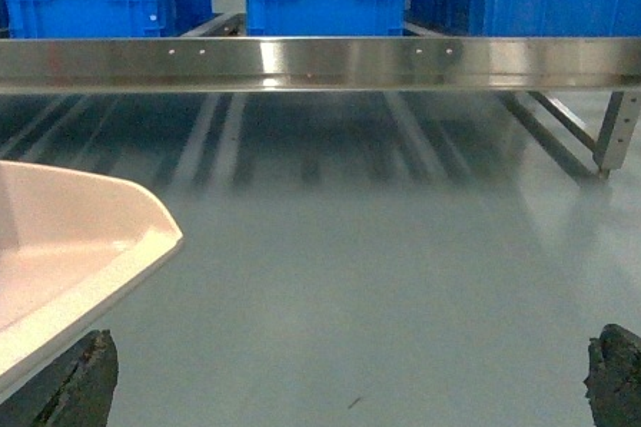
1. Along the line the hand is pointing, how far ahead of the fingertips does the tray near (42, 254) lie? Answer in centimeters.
16.3 centimeters
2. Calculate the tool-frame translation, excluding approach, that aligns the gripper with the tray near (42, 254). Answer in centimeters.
left 13.9 centimeters / down 9.1 centimeters
